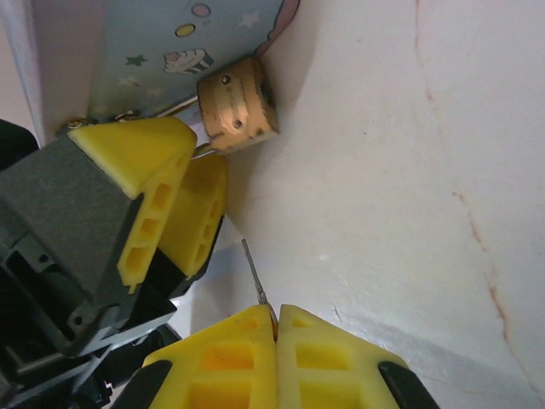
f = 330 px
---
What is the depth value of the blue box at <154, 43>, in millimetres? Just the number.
96
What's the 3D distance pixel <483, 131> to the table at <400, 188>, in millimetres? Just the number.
25
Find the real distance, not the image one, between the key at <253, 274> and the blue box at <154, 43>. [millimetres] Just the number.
115
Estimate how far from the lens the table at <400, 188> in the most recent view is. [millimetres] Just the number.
92
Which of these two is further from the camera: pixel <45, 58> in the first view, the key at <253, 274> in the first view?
key at <253, 274> in the first view
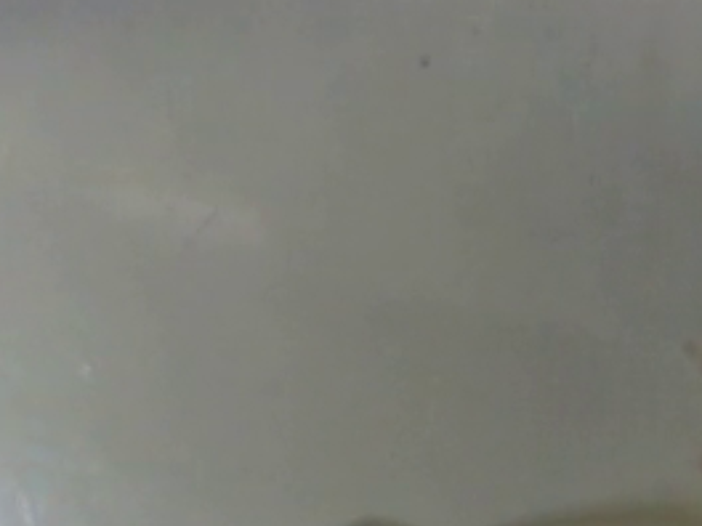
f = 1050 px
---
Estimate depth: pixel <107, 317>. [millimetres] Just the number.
101
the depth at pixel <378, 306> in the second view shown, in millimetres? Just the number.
90
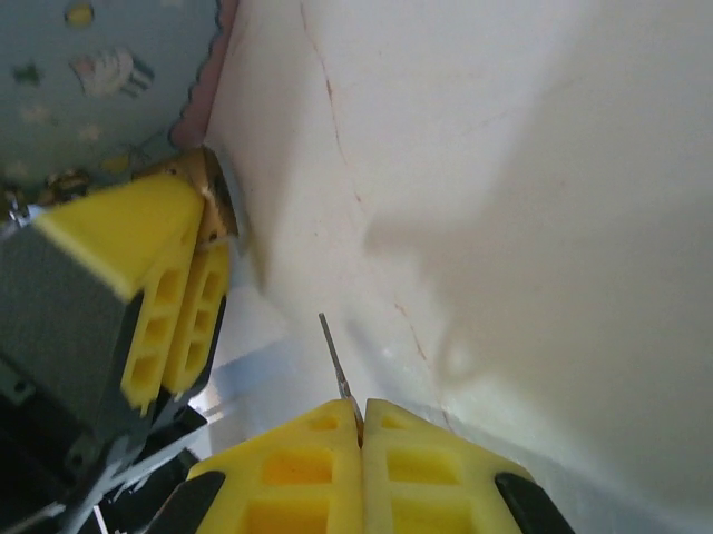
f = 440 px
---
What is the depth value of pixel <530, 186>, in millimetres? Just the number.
61
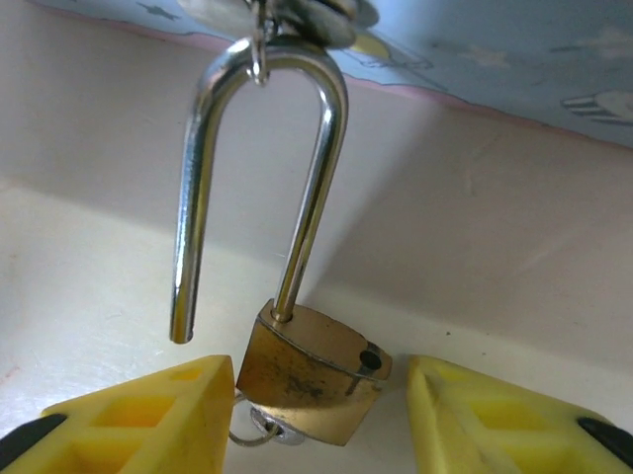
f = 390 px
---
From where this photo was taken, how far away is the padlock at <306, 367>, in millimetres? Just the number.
76
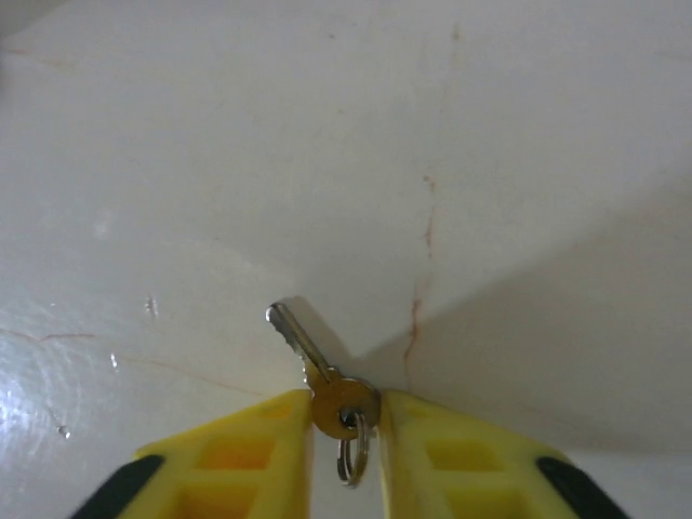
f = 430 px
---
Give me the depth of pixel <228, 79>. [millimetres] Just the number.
80
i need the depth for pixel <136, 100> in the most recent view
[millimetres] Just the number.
84
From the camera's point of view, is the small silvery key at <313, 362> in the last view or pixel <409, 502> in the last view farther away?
small silvery key at <313, 362> in the last view
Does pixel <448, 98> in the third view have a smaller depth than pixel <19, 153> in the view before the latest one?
Yes
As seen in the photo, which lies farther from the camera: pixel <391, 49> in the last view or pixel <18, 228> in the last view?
pixel <18, 228> in the last view
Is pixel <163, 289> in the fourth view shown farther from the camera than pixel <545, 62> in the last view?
Yes
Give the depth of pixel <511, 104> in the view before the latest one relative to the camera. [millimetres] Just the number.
71
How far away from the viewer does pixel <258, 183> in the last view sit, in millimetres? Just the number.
84
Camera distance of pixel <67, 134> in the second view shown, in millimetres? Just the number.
94
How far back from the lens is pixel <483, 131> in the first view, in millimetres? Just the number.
72
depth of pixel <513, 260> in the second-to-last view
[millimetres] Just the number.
85
